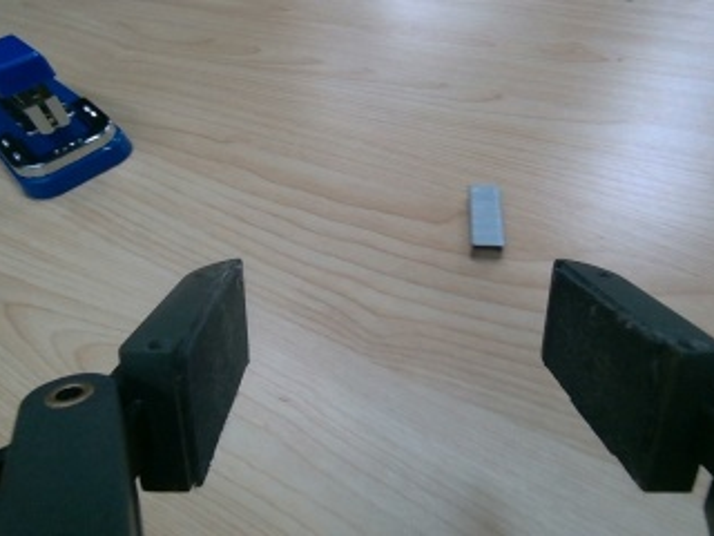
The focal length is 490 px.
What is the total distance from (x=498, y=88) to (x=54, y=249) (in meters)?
0.24

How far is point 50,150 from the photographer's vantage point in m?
0.24

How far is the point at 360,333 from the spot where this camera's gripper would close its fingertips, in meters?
0.07

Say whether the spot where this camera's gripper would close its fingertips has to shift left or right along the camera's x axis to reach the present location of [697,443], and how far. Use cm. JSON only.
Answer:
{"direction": "right", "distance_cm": 4.0}

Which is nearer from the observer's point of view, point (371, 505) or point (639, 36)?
point (371, 505)

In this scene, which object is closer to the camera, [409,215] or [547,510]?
[547,510]

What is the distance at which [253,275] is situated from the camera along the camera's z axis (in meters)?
0.20

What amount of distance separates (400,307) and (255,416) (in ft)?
0.21

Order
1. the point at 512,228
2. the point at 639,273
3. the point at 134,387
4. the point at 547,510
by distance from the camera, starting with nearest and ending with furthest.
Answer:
the point at 134,387 → the point at 547,510 → the point at 639,273 → the point at 512,228

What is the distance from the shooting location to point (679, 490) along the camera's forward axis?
72mm

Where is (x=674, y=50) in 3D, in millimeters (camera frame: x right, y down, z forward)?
(191, -131, 288)

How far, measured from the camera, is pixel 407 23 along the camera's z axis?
13.38 inches

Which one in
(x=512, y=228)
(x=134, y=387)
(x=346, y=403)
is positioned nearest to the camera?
(x=134, y=387)

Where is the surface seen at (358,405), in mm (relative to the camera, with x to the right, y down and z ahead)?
(0, 45, 159)

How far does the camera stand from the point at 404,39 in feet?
1.06

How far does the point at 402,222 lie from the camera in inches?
8.39

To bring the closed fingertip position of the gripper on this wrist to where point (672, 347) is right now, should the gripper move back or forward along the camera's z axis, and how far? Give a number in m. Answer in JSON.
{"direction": "back", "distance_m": 0.046}

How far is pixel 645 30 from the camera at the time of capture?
12.09 inches

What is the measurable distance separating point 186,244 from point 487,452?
0.490 ft

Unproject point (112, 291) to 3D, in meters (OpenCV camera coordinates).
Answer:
(-0.101, 0.010, 0.201)

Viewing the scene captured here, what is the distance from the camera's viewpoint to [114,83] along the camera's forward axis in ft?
1.03

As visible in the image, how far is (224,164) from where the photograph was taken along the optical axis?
0.25 meters

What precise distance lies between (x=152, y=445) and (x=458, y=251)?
0.499ft

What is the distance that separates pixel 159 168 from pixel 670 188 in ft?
0.81

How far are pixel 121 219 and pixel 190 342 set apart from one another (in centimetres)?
18.5

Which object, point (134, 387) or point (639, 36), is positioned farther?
point (639, 36)

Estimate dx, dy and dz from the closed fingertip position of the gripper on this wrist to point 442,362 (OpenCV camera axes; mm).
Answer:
(21, 26, 55)
